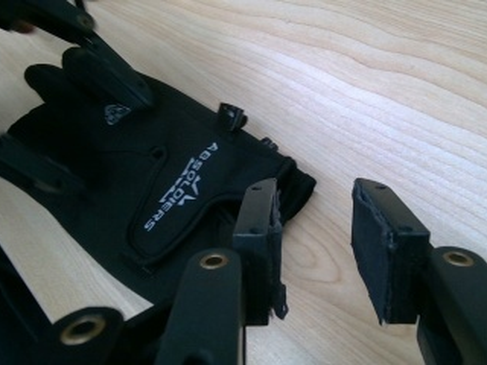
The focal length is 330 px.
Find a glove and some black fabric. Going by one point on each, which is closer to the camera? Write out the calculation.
Glove: pixel (168, 163), depth ≈ 16.6 cm
Black fabric: pixel (6, 321), depth ≈ 22.6 cm
Depths: 16.6 < 22.6
Closer to the camera: glove
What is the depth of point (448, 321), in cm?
6.0
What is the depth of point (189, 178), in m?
0.16
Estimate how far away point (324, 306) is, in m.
0.15
